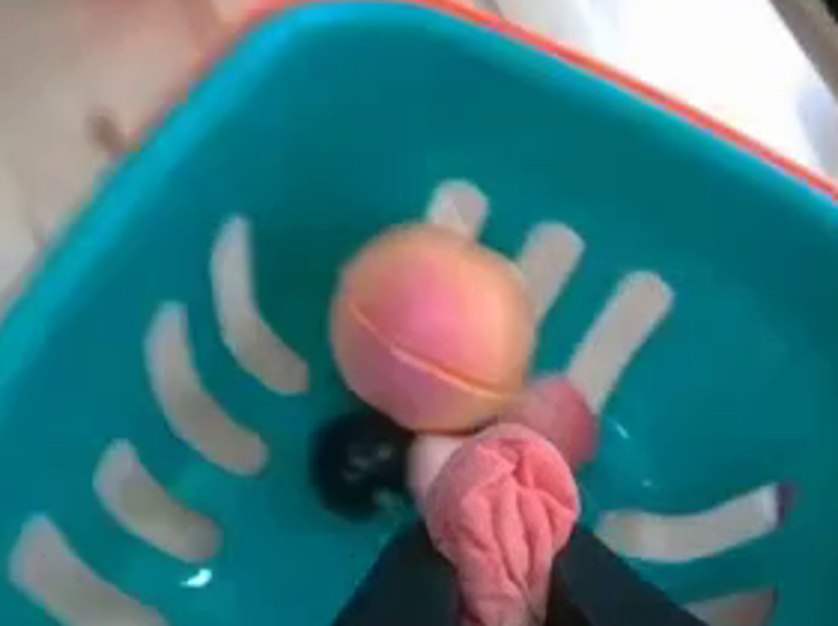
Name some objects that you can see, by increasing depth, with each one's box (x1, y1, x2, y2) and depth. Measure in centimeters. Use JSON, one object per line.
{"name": "pink peach ball", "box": [328, 224, 534, 432], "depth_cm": 23.2}
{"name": "black object", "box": [310, 408, 415, 519], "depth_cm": 24.3}

